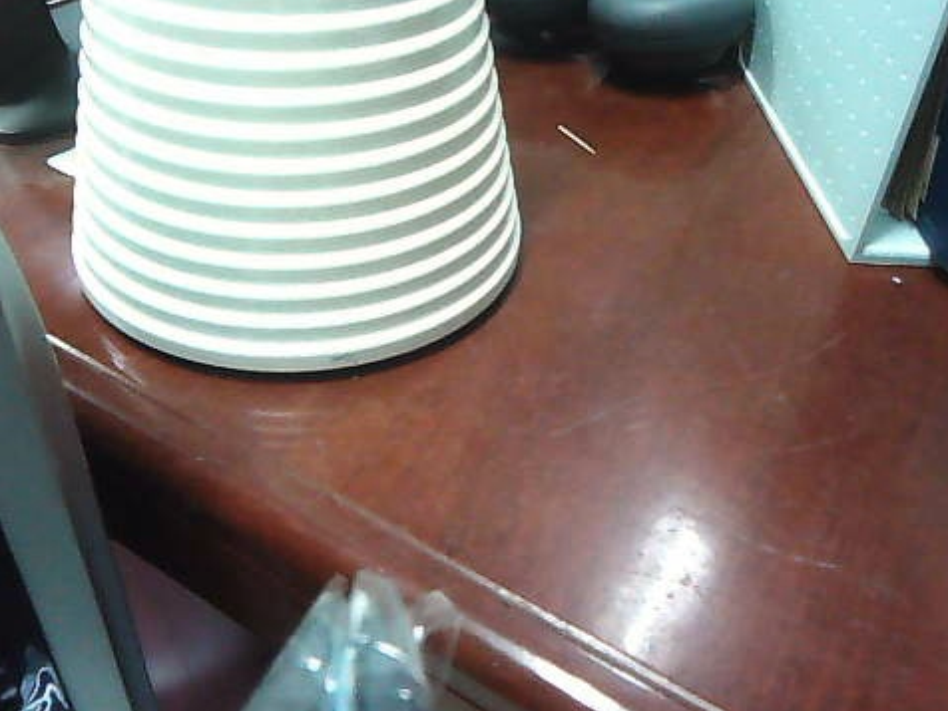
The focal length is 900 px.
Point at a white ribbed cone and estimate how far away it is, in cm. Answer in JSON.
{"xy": [295, 90], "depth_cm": 28.0}
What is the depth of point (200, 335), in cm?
30.9
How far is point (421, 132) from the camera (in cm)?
29.9
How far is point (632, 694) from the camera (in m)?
0.224
